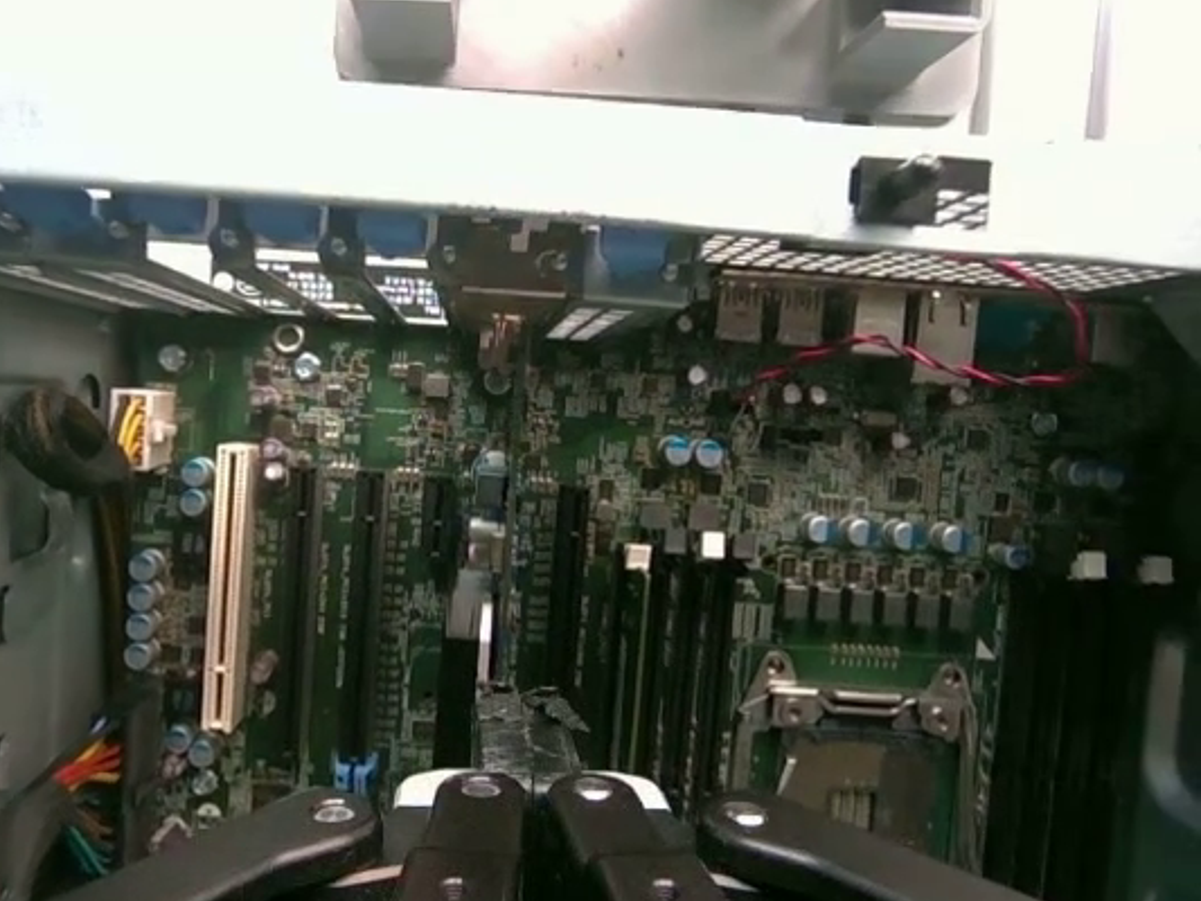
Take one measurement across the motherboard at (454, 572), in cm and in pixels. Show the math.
Real size ≈ 27.3 cm
Opposite edges: (131, 564), (1009, 586)
Size in pixels = √((1009 − 131)² + (586 − 564)²) = 878 px
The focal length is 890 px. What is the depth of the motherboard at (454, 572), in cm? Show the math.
Depth = focal length × real size ÷ size in pixels = 890 × 27.3 ÷ 878 = 27.7 cm
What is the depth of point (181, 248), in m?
0.179
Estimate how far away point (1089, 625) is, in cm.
27.6
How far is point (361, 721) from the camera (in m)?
0.275
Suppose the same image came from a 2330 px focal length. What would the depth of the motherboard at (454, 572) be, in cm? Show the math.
Depth = focal length × real size ÷ size in pixels = 2330 × 27.3 ÷ 878 = 72.4 cm
